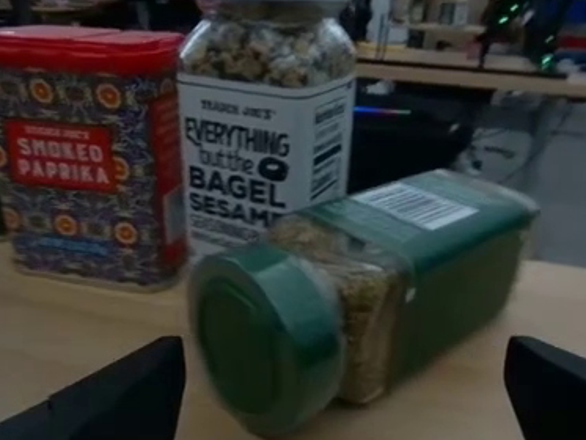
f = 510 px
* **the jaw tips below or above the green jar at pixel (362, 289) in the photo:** below
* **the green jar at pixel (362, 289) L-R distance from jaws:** right by 0.5 cm
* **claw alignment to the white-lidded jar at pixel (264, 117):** left by 1.9 cm and up by 4.6 cm
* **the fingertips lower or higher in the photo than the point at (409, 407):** higher
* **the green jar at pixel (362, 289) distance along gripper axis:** 1.3 cm
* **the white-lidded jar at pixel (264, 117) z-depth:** 13.5 cm
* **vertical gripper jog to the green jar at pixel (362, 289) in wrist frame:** up by 0.9 cm
